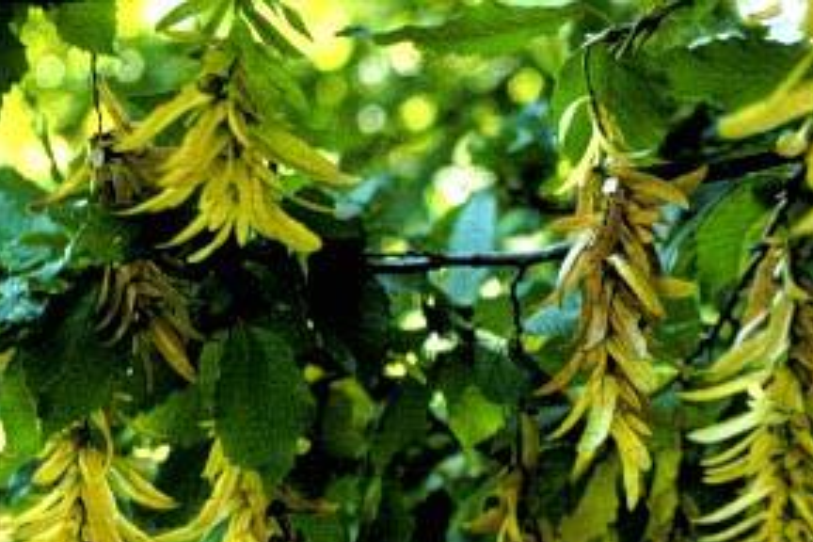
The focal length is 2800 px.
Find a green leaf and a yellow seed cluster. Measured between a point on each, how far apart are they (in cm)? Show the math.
Green leaf: at (261, 402), depth: about 67.3 cm
Yellow seed cluster: at (780, 486), depth: about 67.9 cm
Difference in the image plane: about 12.7 cm
Depth difference = 67.9 - 67.3 = 0.6 cm
Distance = sqrt(difference in the image plane^2 + depth difference^2) = sqrt(12.7^2 + 0.6^2) = 12.7 cm
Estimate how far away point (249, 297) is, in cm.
68.7
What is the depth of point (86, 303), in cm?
67.5
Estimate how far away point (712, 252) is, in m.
0.77
